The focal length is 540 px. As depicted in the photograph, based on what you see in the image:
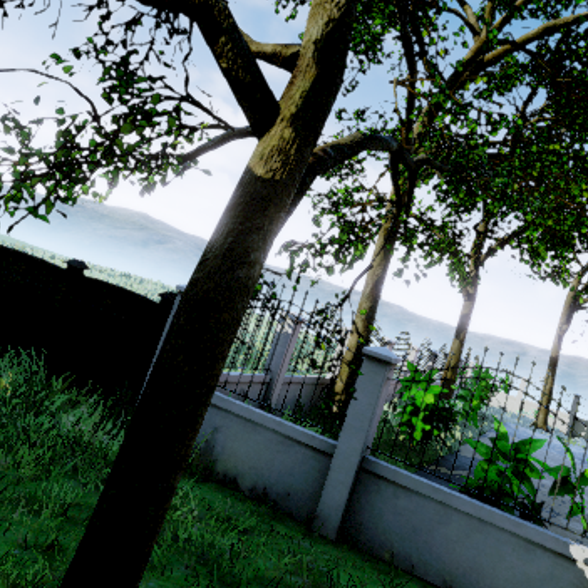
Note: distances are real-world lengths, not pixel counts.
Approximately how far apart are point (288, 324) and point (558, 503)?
8.39 m

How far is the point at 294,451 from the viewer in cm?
759

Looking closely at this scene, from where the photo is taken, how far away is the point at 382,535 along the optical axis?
685cm

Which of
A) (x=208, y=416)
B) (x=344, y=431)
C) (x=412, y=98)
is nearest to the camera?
(x=344, y=431)

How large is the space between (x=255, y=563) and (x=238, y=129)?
4211mm

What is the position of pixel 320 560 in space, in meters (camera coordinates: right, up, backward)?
(0.36, -2.88, -6.20)

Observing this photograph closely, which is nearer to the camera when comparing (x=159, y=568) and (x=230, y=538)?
(x=159, y=568)

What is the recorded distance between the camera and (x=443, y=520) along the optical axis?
653cm

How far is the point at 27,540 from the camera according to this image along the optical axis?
201 inches

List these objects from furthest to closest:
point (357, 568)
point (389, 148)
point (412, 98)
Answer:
point (412, 98), point (357, 568), point (389, 148)

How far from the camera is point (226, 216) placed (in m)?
2.10

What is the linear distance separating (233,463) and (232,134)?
231 inches

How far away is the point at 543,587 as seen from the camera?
5902 mm

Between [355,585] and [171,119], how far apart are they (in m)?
4.54

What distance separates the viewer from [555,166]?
369 inches

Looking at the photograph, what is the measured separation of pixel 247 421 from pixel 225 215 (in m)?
6.26

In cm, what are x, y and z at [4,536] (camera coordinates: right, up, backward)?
(-232, -197, -516)

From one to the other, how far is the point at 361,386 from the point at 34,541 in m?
3.72

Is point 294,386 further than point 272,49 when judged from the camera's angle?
Yes

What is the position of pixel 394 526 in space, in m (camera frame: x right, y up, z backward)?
(1.30, -2.84, -6.79)

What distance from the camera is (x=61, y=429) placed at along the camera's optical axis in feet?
25.2

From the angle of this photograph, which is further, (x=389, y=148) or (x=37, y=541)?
(x=37, y=541)

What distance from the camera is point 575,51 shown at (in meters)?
14.6
